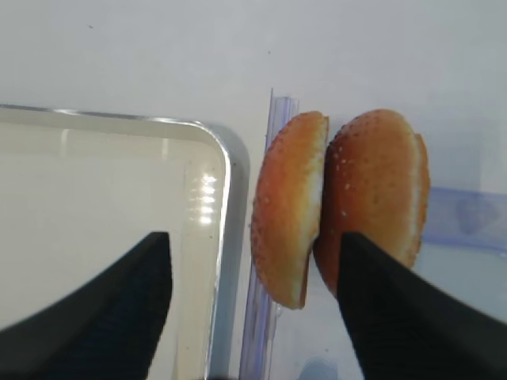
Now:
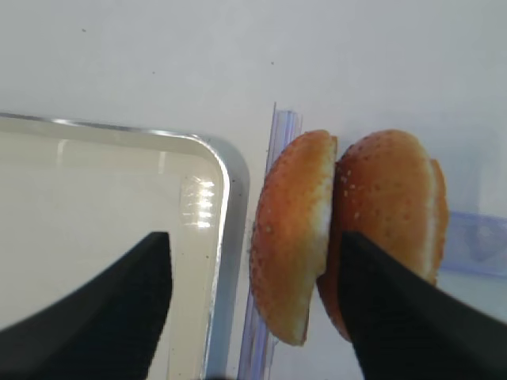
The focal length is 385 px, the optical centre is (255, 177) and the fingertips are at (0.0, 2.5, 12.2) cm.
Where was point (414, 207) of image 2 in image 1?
[399, 176]
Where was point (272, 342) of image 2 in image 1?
[274, 315]
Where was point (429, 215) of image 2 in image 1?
[413, 183]
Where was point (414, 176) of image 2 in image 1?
[399, 148]
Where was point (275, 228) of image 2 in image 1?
[273, 199]
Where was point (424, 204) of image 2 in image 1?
[408, 173]
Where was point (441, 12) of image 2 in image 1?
out of view
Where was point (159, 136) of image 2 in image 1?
[163, 123]
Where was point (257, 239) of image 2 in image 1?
[257, 211]
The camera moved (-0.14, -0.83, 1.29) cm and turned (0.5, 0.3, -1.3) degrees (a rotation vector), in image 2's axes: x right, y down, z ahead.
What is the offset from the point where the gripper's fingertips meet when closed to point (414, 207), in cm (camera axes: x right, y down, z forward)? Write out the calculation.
In image 1: (399, 176)
Lens distortion: small
With the camera's turn undone = (399, 176) rotated by (-0.5, -0.3, 1.3) degrees = (397, 183)
Shift in y = 183 − 207 = -24 px
Pixels from centre = 183 − 177 = 6 px
Depth = (focal length × move down − pixels from centre × move ahead) ÷ shift = (385 × (-0.83) − 6 × 1.29) ÷ (-24) = (-319.55 − 7.74) ÷ (-24) = -327.29 ÷ (-24) = 13.6 cm
Right of the camera = (x − centre x) × depth ÷ focal length = (414 − 255) × 13.6 ÷ 385 = 5.6 cm
Down from the camera = (y − centre y) × depth ÷ focal length = (207 − 177) × 13.6 ÷ 385 = 1.1 cm
From the fingertips = (right, down, depth) − fingertips = (5.6, 1.1, 13.6) − (0.0, 2.5, 12.2) = (5.6, -1.4, 1.4) cm
Between the fingers? no
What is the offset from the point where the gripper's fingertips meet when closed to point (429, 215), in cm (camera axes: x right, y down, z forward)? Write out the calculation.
In image 1: (413, 183)
Lens distortion: small
With the camera's turn undone = (413, 183) rotated by (-0.5, -0.3, 1.3) degrees = (410, 190)
Shift in y = 190 − 215 = -25 px
Pixels from centre = 190 − 177 = 13 px
Depth = (focal length × move down − pixels from centre × move ahead) ÷ shift = (385 × (-0.83) − 13 × 1.29) ÷ (-25) = (-319.55 − 16.77) ÷ (-25) = -336.32 ÷ (-25) = 13.5 cm
Right of the camera = (x − centre x) × depth ÷ focal length = (429 − 255) × 13.5 ÷ 385 = 6.1 cm
Down from the camera = (y − centre y) × depth ÷ focal length = (215 − 177) × 13.5 ÷ 385 = 1.3 cm
From the fingertips = (right, down, depth) − fingertips = (6.1, 1.3, 13.5) − (0.0, 2.5, 12.2) = (6.1, -1.2, 1.3) cm
Between the fingers? no
